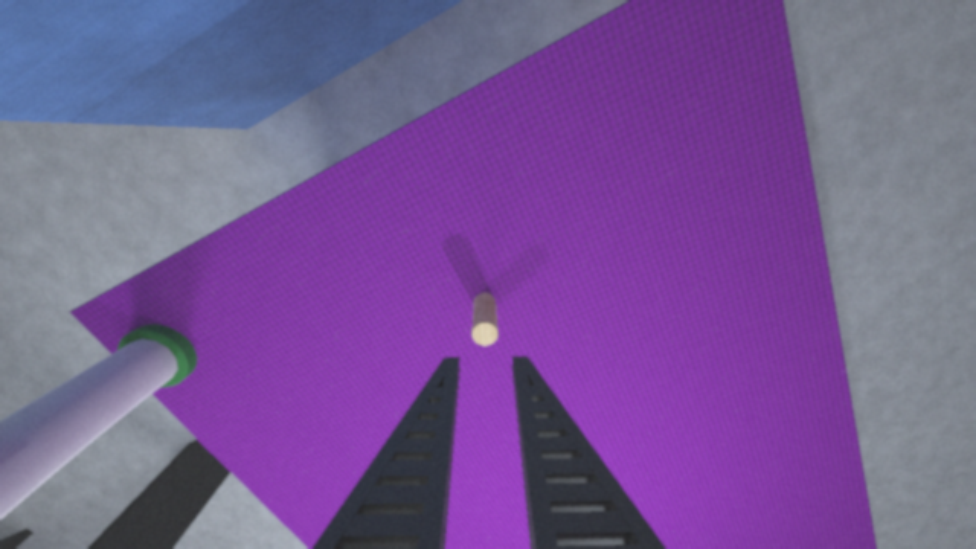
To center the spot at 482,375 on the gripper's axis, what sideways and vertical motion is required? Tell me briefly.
0.4cm left and 28.4cm down, then it's aligned.
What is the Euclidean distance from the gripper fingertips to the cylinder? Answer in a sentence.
The cylinder is 30.7cm away.
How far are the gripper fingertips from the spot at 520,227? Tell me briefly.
Estimated at 35.9cm.
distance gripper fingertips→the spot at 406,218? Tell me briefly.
About 36.7cm straight-line.
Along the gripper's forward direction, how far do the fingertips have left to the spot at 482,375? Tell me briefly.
About 33.7cm.
